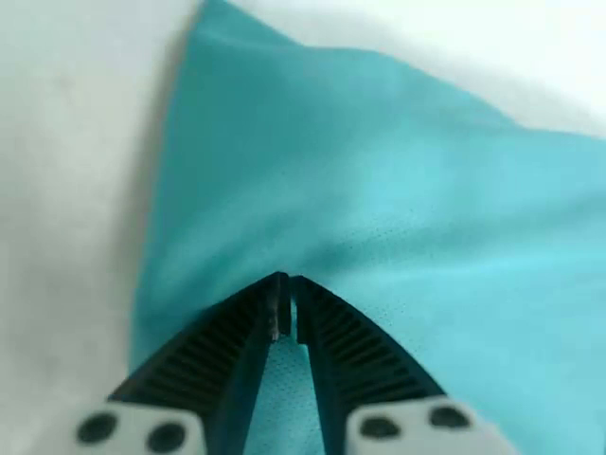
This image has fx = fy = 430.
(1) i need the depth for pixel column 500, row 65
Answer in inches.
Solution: About 5.5 in from the camera.
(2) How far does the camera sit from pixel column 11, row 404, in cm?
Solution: 16.2 cm, roughly.
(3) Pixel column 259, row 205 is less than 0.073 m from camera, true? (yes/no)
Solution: no
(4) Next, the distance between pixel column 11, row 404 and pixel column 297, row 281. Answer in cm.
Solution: About 12.4 cm apart.
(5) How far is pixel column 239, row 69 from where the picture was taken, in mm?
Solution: That's 131 mm.
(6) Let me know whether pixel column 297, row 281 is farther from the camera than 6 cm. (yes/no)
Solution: yes
